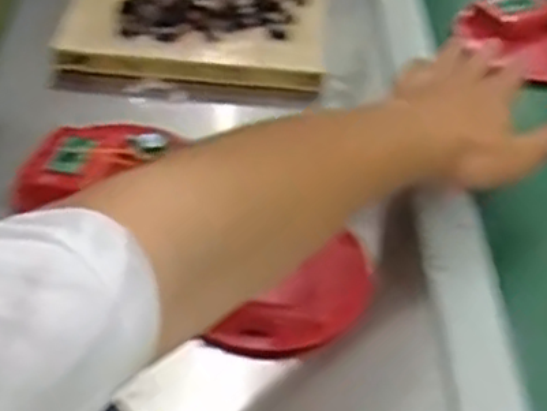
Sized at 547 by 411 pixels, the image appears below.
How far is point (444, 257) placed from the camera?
0.53 meters

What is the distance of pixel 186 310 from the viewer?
1.016 ft

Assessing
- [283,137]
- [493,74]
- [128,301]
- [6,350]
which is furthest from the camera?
[493,74]

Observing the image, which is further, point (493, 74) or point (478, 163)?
point (493, 74)

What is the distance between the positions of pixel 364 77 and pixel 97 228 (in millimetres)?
412

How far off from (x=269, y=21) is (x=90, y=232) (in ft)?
1.42

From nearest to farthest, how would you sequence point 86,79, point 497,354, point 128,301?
point 128,301 < point 497,354 < point 86,79

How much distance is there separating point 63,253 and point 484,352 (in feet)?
0.92

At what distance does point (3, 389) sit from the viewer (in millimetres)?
237

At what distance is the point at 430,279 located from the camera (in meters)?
0.52

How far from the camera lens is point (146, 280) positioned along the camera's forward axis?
0.930 ft

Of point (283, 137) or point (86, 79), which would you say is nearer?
point (283, 137)

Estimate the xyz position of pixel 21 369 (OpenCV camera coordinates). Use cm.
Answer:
(-7.0, 4.6, 24.2)

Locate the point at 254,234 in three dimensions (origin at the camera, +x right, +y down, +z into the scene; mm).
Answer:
(-7, 11, 343)

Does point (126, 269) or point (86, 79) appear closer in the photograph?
point (126, 269)

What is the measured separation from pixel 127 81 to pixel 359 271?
0.25 m

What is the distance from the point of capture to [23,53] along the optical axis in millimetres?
649

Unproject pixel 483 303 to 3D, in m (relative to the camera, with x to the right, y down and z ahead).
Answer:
(0.120, 0.056, 0.501)

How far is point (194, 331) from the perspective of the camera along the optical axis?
32.2cm

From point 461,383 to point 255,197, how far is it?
0.19 m

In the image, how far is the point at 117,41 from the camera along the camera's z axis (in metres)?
0.65

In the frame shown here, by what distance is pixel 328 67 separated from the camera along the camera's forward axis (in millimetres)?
648

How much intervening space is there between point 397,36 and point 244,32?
5.21 inches
